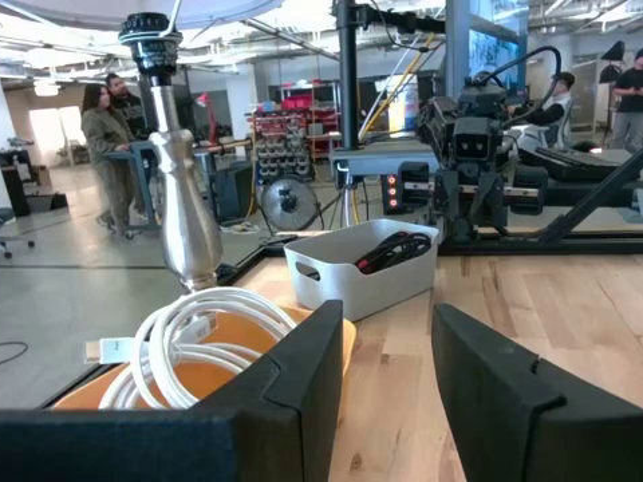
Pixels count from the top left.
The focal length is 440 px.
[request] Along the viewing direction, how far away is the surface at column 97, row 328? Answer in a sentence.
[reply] The surface at column 97, row 328 is at a depth of 214.2 centimeters.
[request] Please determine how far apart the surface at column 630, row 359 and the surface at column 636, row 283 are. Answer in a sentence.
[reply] The estimated distance from the surface at column 636, row 283 to the surface at column 630, row 359 is 12.9 centimeters.
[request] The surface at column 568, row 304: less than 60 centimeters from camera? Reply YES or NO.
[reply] YES
